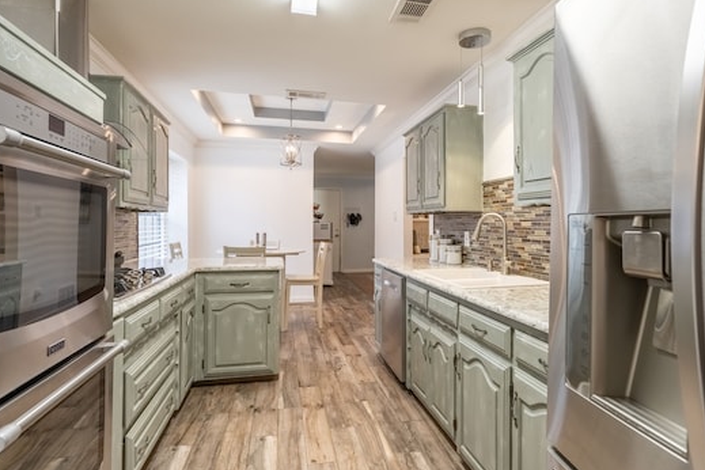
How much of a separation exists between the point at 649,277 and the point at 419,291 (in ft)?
6.29

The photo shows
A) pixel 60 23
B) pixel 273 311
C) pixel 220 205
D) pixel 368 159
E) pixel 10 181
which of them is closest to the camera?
pixel 10 181

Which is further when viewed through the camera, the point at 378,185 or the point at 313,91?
the point at 378,185

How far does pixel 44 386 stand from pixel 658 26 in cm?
148

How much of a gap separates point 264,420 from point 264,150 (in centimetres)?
458

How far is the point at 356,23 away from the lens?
8.05ft

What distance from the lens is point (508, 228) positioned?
2709 mm

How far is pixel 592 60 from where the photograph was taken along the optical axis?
77 centimetres

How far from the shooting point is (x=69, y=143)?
3.53 feet

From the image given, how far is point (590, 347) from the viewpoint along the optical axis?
80 centimetres

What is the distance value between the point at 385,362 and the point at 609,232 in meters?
2.98

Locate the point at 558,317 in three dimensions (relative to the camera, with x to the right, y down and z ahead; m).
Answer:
(0.46, 0.18, 0.89)

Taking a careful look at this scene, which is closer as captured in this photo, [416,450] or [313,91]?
[416,450]

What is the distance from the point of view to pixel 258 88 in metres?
3.81

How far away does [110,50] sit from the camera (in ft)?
9.73

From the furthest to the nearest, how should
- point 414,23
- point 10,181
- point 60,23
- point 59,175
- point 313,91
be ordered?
point 313,91 → point 414,23 → point 60,23 → point 59,175 → point 10,181

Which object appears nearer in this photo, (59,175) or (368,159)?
(59,175)

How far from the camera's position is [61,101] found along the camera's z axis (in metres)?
1.07

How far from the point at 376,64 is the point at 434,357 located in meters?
2.18

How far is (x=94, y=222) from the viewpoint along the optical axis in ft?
4.16

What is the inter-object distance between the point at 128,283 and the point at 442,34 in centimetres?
234

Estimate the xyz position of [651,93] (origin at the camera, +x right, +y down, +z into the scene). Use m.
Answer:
(0.50, -0.24, 0.64)

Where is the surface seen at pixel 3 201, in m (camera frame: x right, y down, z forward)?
(-0.71, -0.07, 0.87)
